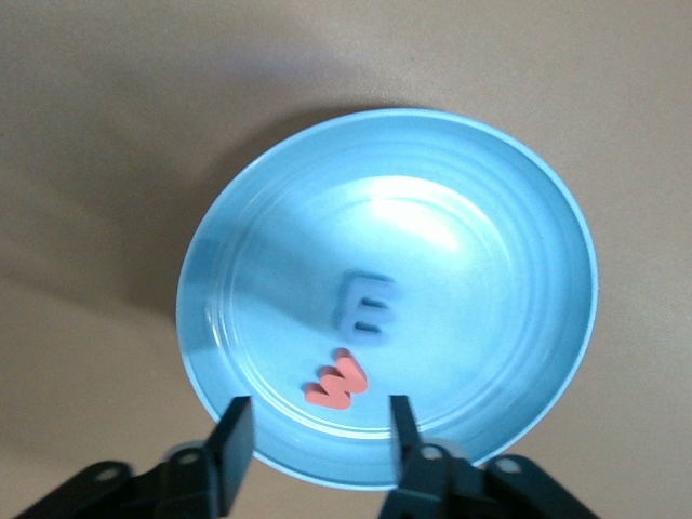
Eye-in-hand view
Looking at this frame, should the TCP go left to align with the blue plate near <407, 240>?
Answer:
No
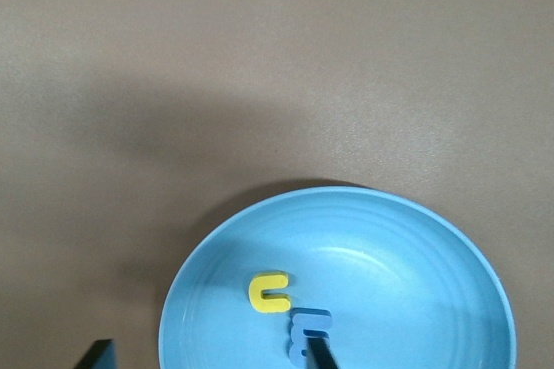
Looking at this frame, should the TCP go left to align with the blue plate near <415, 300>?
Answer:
No
